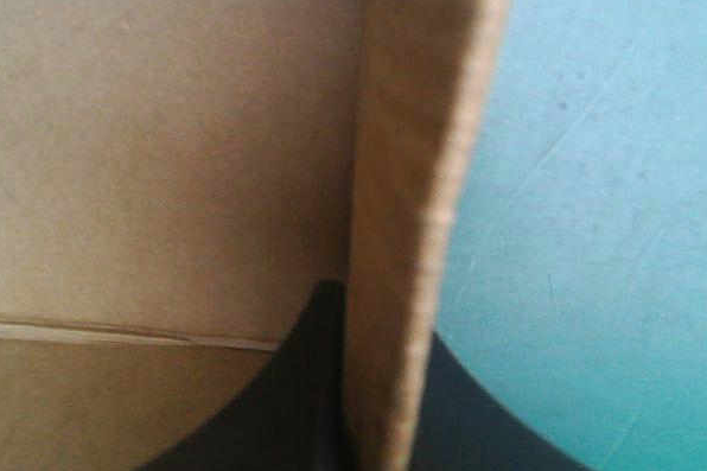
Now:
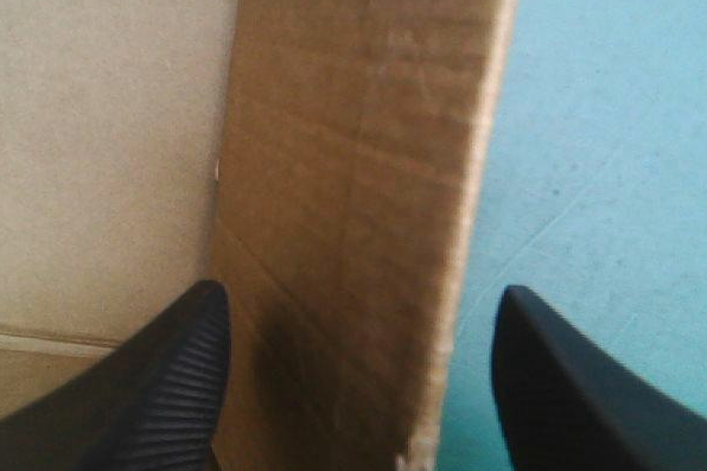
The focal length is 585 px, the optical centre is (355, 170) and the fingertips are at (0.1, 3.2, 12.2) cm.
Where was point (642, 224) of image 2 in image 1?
[663, 130]
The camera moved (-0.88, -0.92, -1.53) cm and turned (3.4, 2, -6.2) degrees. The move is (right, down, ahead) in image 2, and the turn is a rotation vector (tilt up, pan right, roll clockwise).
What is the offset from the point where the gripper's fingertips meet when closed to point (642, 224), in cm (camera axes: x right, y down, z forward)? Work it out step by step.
In image 1: (663, 130)
Lens distortion: small
Without the rotation = (663, 130) rotated by (-3.4, -2, 6.2) degrees = (638, 197)
Parallax in y = 197 − 224 = -27 px
Pixels from centre = 197 − 170 = 27 px
Depth = (focal length × move down − pixels from centre × move ahead) ÷ parallax = (585 × (-0.92) − 27 × (-1.53)) ÷ (-27) = (-538.2 − (-41.31)) ÷ (-27) = -496.89 ÷ (-27) = 18.4 cm
Right of the camera = (x − centre x) × depth ÷ focal length = (642 − 355) × 18.4 ÷ 585 = 9.0 cm
Down from the camera = (y − centre y) × depth ÷ focal length = (224 − 170) × 18.4 ÷ 585 = 1.7 cm
From the fingertips = (right, down, depth) − fingertips = (9.0, 1.7, 18.4) − (0.1, 3.2, 12.2) = (8.9, -1.5, 6.2) cm
Between the fingers? no
